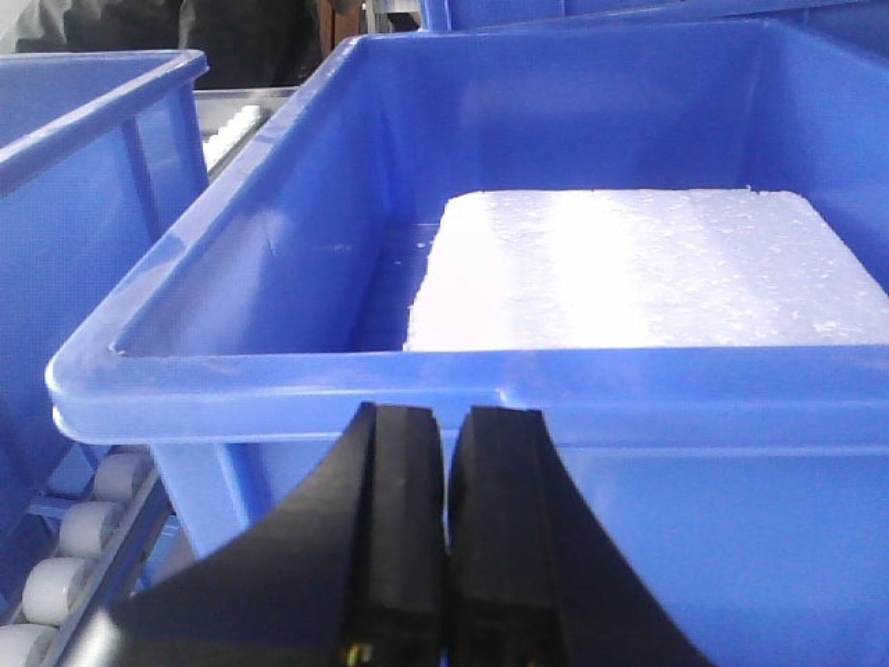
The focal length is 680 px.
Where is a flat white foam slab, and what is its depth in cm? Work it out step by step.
Location: (639, 271)
Opposite edges: (427, 271), (867, 271)
Apparent size = 867 - 427 = 440 px
Physical size: about 24.3 cm
Depth = focal length * physical size / apparent size = 680 * 24.3 / 440 = 37.6 cm
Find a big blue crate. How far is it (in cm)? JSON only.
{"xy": [459, 375], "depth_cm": 15.9}
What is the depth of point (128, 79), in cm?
58.3
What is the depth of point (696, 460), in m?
0.170
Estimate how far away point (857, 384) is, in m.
0.154
